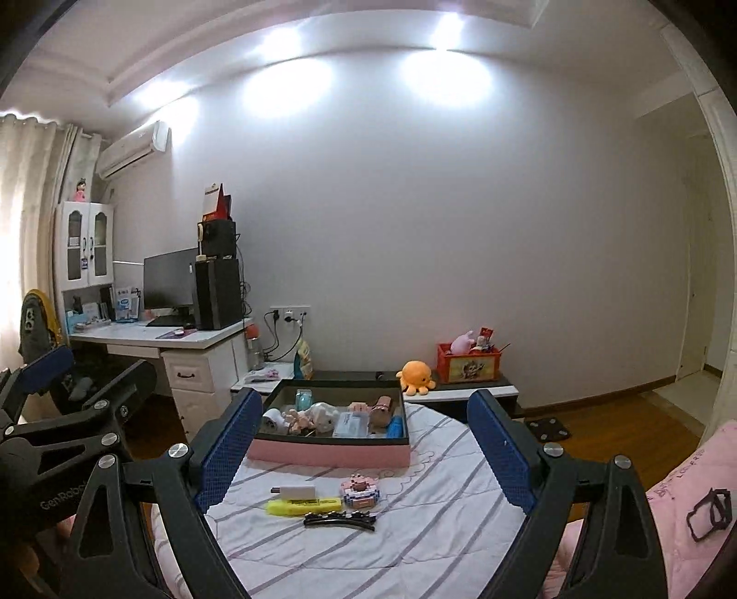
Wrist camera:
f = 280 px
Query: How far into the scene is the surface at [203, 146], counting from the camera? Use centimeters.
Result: 148.6
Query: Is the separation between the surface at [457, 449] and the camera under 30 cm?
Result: no
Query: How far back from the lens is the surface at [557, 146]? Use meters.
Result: 1.312
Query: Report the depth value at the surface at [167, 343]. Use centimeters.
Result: 113.3
